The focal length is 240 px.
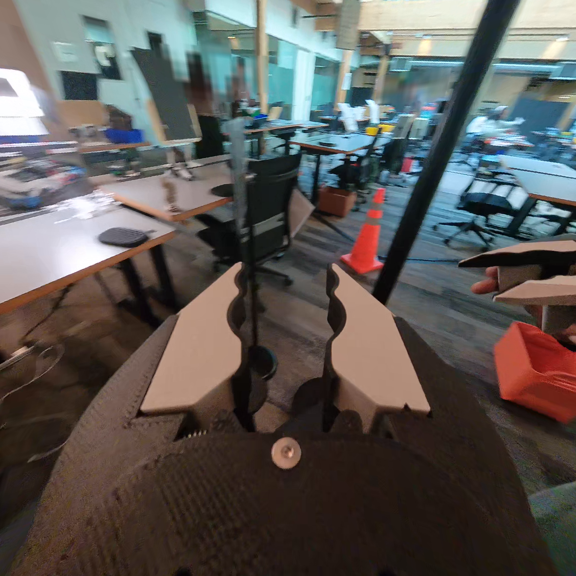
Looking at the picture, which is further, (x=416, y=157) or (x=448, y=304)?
(x=416, y=157)

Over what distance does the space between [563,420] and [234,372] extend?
195.5 centimetres

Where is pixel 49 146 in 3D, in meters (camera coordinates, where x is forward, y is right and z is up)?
(1.062, -1.047, 0.623)

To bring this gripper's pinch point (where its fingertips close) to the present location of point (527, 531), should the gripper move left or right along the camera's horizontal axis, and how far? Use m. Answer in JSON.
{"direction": "right", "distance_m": 0.043}

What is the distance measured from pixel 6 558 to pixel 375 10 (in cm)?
780.7

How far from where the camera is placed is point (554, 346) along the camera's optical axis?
141.0cm

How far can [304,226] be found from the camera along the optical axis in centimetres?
293.8

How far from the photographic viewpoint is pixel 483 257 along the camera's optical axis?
0.251 m

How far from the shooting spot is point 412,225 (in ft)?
1.781

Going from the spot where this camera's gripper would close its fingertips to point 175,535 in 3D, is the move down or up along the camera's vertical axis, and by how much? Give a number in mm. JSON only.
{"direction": "down", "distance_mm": 55}

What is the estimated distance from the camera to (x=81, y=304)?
65.91 inches

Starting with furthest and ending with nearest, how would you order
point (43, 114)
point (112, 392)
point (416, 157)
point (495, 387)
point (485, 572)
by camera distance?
1. point (416, 157)
2. point (495, 387)
3. point (43, 114)
4. point (112, 392)
5. point (485, 572)

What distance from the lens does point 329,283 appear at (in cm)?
12.2

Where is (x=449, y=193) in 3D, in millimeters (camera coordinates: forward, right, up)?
(4473, 2995, 1741)

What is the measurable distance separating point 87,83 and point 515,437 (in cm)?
375.8

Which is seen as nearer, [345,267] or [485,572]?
[485,572]

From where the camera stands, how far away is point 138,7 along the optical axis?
14.494ft

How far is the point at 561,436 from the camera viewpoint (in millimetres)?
1216

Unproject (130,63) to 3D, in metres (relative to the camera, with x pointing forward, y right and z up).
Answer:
(4.602, -3.002, 4.270)

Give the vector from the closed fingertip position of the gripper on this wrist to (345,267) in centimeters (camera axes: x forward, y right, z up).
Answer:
(214.1, 54.8, 18.1)

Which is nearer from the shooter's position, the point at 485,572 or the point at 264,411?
the point at 485,572

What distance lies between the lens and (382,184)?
4597 mm

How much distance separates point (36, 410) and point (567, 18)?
799.4 centimetres

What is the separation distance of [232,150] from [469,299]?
2.235 m

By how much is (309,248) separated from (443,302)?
1.303 metres

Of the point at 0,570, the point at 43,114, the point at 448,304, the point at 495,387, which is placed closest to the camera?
the point at 0,570

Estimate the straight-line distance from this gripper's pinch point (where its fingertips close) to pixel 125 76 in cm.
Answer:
678.8
